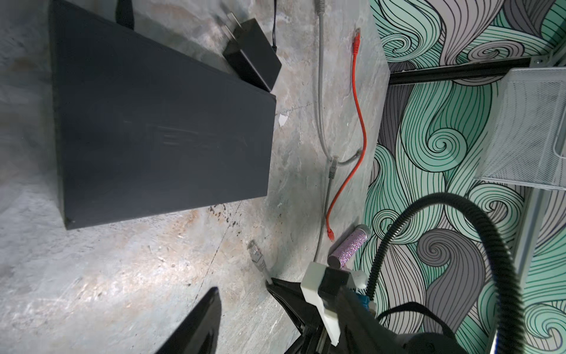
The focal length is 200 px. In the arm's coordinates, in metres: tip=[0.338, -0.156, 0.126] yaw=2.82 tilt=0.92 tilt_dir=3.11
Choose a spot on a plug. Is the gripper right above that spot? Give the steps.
Plug: pixel (250, 55)
Where the gripper would land: (164, 225)
Error right in the image ≈ 0.077 m
Error up in the image ≈ 0.133 m
Image right, in the arm's axes = (cos(yaw), sin(yaw)) = (cos(2.82), sin(2.82)) = (-0.949, 0.316)
Image up, in the arm's axes = (-sin(yaw), cos(yaw)) = (-0.316, -0.949)
Move = error right * image right + error up * image up = 0.077 * (-0.949, 0.316) + 0.133 * (-0.316, -0.949) = (-0.115, -0.102) m
New position = tip + move = (0.338, -0.156) + (-0.115, -0.102) = (0.223, -0.258) m
Length of the move = sqrt((-0.115)^2 + (-0.102)^2) = 0.154 m
Lined up (within 0.02 m)? 0.154 >= 0.02, so no
